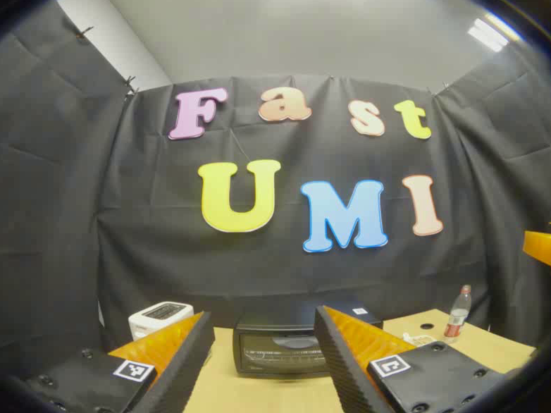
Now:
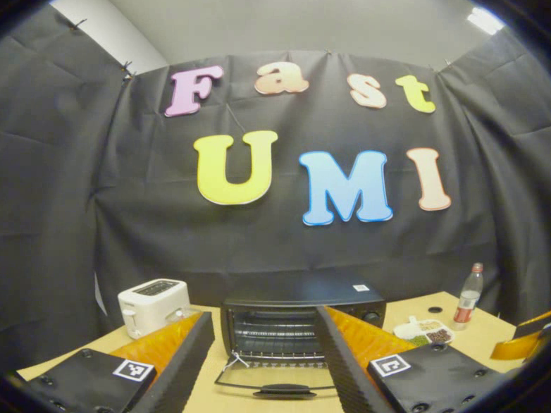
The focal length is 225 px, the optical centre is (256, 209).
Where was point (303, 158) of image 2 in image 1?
[304, 188]
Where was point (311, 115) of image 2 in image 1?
[313, 144]
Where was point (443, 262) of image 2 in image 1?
[435, 282]
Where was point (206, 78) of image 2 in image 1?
[210, 101]
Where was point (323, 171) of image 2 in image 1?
[323, 200]
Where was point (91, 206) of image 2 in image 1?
[95, 228]
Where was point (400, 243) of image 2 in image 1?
[395, 267]
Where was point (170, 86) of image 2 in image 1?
[174, 107]
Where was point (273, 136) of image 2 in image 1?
[276, 165]
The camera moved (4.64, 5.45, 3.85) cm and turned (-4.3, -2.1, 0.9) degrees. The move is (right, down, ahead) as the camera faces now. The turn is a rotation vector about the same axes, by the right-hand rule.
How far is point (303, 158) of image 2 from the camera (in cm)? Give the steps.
Same point in image 1: (304, 188)
Lens distortion: too large to triangulate
Depth ≈ 87.3 cm
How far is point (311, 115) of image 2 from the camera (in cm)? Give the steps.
Same point in image 1: (313, 144)
Lens distortion: too large to triangulate
Depth ≈ 90.0 cm
